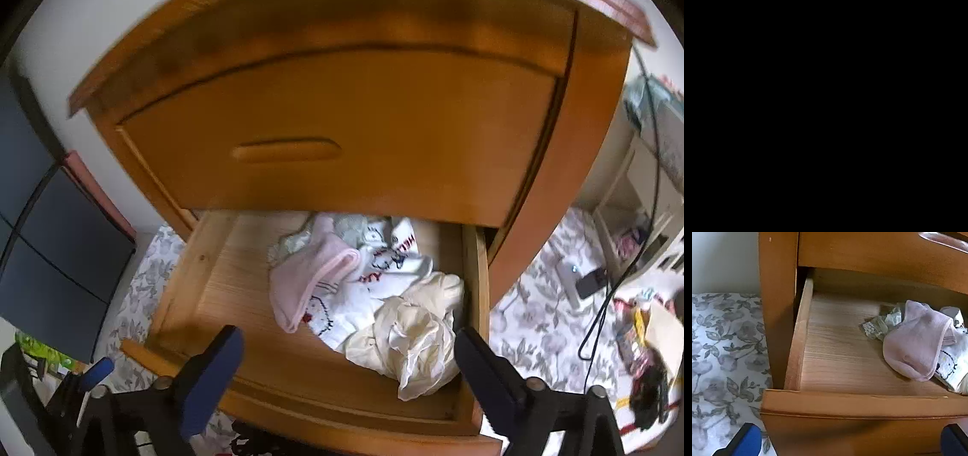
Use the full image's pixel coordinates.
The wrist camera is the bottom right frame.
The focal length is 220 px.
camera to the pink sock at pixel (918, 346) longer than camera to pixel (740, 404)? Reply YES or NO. NO
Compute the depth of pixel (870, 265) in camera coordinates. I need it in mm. Roughly 262 mm from the viewpoint.
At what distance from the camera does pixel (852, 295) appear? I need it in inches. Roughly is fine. Pixel (852, 295) sits about 16 in away.
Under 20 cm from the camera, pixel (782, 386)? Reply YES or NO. NO
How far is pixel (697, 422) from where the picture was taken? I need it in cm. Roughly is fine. The camera is 37 cm from pixel (697, 422).
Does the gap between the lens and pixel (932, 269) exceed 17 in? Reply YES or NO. NO
